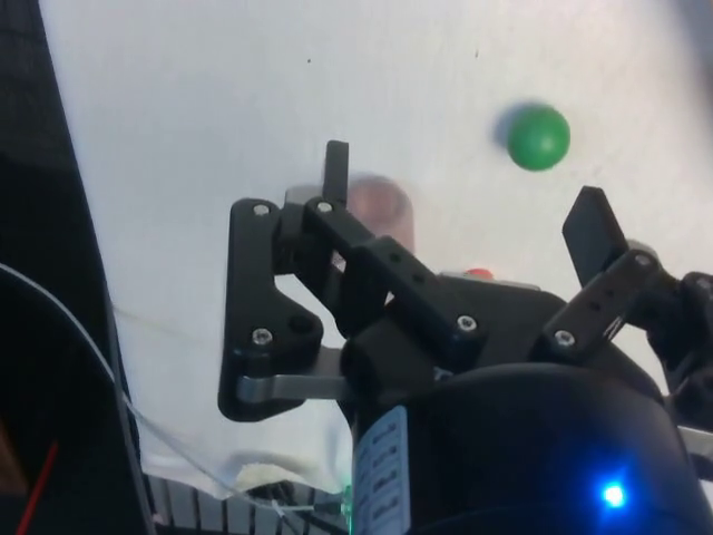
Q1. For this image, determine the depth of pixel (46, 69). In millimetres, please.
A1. I'd say 1279 millimetres.

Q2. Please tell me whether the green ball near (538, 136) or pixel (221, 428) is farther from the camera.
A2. Pixel (221, 428) is farther.

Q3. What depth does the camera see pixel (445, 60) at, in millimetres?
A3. It's about 461 millimetres away.

